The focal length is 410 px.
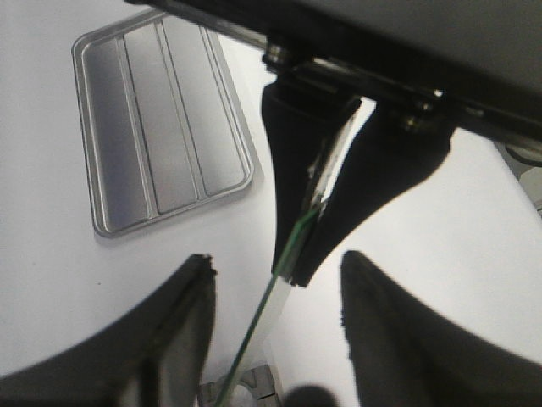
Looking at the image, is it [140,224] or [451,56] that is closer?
[451,56]

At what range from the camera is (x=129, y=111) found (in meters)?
0.405

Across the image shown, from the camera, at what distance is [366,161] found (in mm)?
112

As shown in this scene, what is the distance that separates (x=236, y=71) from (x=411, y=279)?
24.4 cm

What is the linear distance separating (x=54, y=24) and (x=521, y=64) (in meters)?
0.517

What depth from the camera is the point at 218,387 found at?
288 millimetres

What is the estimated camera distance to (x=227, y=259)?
0.331m

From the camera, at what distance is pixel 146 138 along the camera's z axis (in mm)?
388

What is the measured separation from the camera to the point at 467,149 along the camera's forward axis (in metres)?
0.326

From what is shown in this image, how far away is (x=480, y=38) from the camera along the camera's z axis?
0.082 m

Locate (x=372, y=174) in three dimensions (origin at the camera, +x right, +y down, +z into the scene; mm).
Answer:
(27, -3, 114)

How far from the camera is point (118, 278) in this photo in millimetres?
343

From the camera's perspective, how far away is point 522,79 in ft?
0.274

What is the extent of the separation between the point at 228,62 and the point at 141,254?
0.653 ft

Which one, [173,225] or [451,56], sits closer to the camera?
[451,56]

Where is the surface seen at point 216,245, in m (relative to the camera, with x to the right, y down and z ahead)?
(-0.045, 0.049, 0.337)

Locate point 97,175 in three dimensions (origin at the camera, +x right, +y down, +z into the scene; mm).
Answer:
(-159, -9, 382)

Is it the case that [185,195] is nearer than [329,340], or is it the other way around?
[329,340]

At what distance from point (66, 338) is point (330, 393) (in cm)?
20.9

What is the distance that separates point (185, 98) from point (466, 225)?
0.876ft

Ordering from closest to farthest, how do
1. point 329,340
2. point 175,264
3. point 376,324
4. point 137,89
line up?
point 376,324 < point 329,340 < point 175,264 < point 137,89

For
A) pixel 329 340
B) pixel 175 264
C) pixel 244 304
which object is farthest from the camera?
pixel 175 264
